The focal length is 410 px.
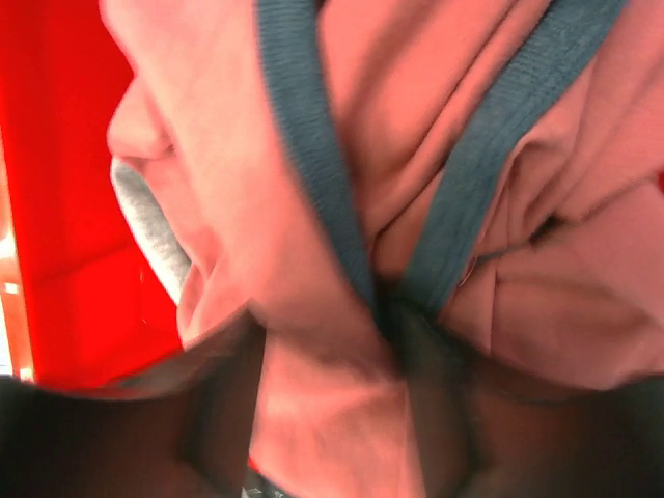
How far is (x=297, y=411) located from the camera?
158 mm

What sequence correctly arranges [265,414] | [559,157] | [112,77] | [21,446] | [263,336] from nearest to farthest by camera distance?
1. [21,446]
2. [559,157]
3. [263,336]
4. [265,414]
5. [112,77]

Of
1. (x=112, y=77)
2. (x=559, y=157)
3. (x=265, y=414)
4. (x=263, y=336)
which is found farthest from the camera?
(x=112, y=77)

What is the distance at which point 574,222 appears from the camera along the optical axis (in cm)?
10.6

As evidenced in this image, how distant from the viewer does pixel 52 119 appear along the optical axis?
6.62 inches

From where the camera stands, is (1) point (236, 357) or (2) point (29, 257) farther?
(2) point (29, 257)

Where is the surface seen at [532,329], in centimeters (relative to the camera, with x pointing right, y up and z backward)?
(5.4, -2.1, -11.0)

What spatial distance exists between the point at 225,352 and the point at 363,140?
0.062 m

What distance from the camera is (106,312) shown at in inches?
8.74

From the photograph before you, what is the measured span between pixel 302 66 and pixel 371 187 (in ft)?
0.108

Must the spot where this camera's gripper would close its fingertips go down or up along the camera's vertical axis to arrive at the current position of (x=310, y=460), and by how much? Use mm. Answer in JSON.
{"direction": "down", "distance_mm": 63}

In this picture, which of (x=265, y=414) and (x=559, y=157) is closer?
(x=559, y=157)

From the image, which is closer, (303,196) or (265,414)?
(303,196)

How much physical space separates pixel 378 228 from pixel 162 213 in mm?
130

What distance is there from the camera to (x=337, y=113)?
0.330 feet

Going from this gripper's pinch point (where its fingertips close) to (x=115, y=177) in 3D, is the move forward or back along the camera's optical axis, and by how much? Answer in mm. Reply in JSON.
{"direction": "forward", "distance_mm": 31}

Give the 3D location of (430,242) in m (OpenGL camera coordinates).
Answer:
(0.024, 0.003, -0.104)

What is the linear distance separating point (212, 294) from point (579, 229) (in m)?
0.118

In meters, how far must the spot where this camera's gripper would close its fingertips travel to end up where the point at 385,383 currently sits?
0.033

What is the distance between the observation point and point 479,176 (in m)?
0.094

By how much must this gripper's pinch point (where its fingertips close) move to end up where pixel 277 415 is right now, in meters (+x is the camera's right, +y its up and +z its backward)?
(-0.022, -0.045, -0.012)

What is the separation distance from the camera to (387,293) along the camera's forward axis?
0.115 metres

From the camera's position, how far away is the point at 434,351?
0.330ft

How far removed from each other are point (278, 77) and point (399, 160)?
0.035 m

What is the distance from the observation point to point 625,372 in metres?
0.102

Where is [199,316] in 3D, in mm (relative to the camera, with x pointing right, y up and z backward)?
(-51, -24, -152)

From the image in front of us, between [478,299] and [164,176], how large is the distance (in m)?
0.144
